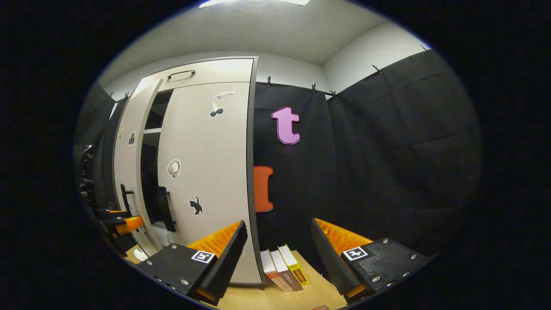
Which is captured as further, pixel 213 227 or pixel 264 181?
pixel 264 181

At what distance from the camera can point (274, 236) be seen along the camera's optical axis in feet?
2.45

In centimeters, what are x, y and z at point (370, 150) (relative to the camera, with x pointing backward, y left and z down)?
(-66.6, -55.9, -5.3)

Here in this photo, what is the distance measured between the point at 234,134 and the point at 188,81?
11.35 inches

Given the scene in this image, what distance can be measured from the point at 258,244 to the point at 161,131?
452mm

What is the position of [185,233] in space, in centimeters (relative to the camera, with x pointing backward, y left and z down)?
(-26.3, 25.3, 23.8)

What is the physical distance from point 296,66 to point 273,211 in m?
1.91

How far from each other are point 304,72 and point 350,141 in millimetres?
1337

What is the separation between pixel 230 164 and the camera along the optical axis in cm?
31.5

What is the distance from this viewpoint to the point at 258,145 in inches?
30.83

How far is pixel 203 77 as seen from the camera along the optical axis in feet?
1.07

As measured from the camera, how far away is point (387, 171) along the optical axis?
555 mm

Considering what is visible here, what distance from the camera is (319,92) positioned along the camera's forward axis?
0.95 meters

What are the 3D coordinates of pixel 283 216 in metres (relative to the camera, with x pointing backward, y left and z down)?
(-0.769, -0.049, 0.409)

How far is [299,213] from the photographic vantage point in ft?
2.58

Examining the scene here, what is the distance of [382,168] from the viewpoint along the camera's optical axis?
588mm

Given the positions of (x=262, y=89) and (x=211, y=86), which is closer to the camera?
(x=211, y=86)

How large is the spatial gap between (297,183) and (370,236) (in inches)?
24.92

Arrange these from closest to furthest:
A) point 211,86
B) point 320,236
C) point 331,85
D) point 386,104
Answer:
point 320,236
point 211,86
point 386,104
point 331,85

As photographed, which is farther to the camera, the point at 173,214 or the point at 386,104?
the point at 386,104

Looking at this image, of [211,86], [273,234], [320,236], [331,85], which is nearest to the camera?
[320,236]

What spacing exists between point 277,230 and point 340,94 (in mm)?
1191

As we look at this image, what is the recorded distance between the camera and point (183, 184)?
28.3cm
